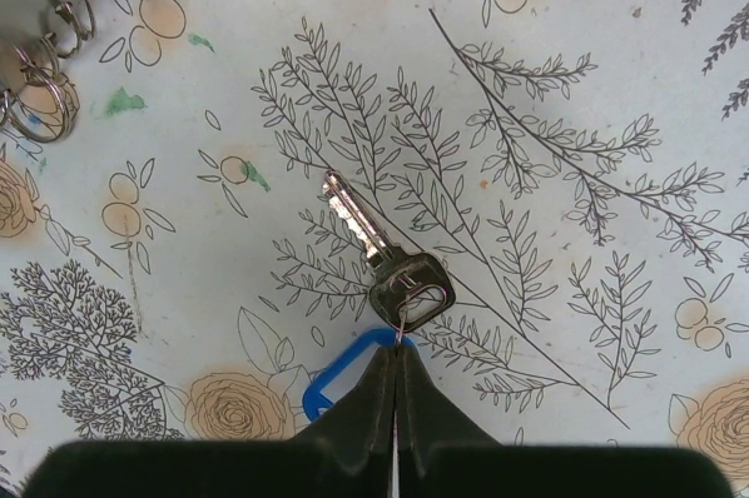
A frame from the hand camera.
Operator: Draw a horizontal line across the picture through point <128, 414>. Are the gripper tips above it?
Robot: yes
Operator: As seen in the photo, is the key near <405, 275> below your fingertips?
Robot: no
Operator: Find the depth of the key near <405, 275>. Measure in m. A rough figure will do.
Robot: ~0.15m
